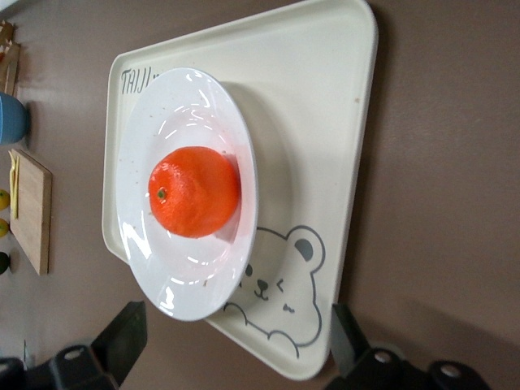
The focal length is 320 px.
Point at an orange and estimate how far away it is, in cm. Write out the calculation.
Pixel: (196, 191)
Edges: (195, 146), (195, 238)
Size in the image = 238 - 146 = 92 px
Real size ≈ 6.9 cm
Depth = focal length × real size / size in the image = 320 × 6.9 / 92 = 24.0 cm
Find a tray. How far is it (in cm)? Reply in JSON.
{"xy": [325, 122], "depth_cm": 21.1}
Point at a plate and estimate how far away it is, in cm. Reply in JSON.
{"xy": [183, 284], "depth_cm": 29.5}
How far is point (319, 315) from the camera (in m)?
0.22
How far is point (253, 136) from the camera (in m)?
0.26
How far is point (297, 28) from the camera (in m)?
0.22
